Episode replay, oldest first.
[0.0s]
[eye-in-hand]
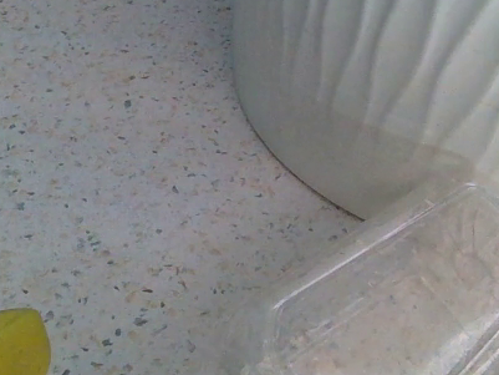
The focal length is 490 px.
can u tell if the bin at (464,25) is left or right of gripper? right
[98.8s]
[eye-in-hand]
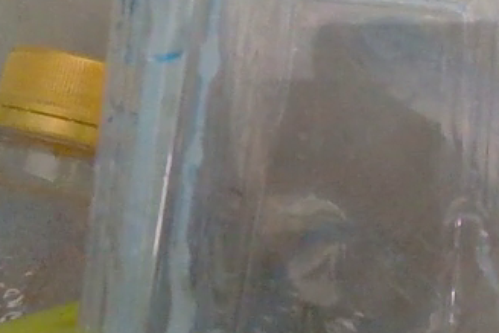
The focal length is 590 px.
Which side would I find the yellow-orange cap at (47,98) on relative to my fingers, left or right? left
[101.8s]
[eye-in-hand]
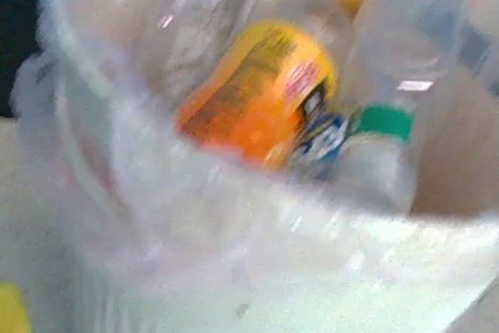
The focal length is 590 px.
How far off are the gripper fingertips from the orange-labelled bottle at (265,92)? 188 mm
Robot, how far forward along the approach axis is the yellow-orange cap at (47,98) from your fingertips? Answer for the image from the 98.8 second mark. 32 mm
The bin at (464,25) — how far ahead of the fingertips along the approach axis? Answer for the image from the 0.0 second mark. 62 mm
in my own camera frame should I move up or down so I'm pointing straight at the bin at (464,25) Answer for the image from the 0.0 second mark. up
